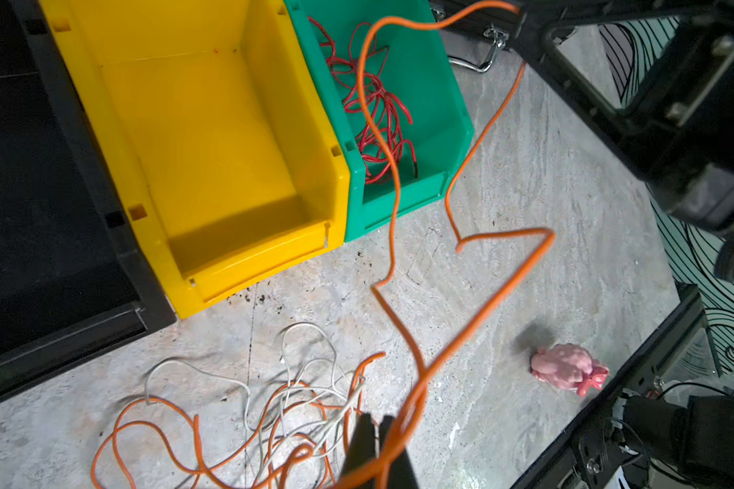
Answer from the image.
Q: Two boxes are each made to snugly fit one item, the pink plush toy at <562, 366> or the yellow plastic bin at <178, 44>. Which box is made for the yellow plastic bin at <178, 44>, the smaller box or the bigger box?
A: the bigger box
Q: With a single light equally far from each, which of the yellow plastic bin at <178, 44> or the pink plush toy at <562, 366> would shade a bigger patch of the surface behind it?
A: the yellow plastic bin
